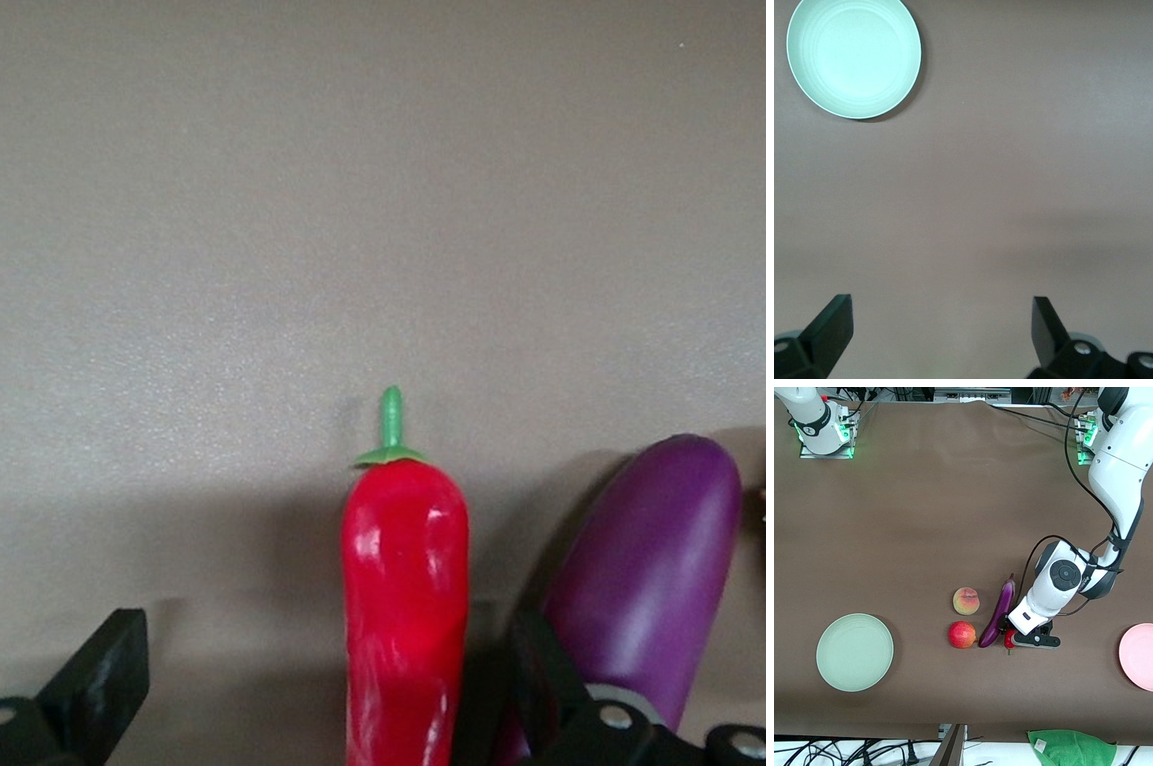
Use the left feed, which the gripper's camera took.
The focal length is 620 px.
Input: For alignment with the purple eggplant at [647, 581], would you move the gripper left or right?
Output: Right.
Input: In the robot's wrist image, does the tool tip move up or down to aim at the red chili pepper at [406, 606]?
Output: Up.
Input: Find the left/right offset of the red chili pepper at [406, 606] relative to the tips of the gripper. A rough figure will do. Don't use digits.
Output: Two centimetres right.
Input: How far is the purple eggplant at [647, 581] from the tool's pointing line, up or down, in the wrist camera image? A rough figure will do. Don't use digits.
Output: Two centimetres up.
